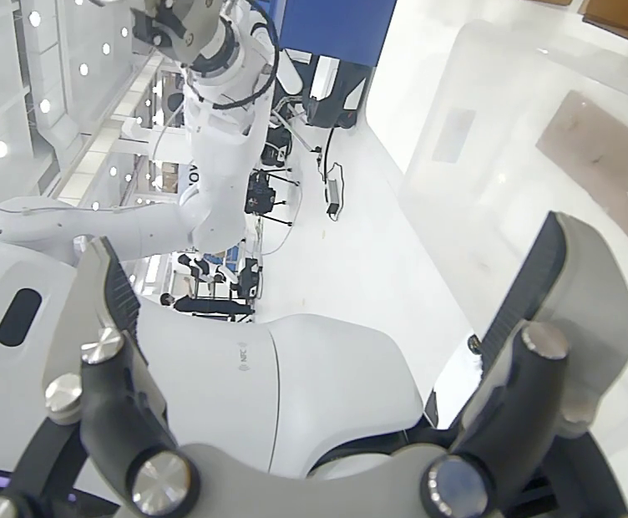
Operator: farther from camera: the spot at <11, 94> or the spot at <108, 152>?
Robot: the spot at <108, 152>
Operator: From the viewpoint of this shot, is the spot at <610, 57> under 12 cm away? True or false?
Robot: false
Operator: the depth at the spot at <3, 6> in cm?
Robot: 408 cm
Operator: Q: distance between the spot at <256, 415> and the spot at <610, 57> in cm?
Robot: 47 cm
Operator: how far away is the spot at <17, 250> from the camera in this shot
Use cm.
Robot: 43 cm
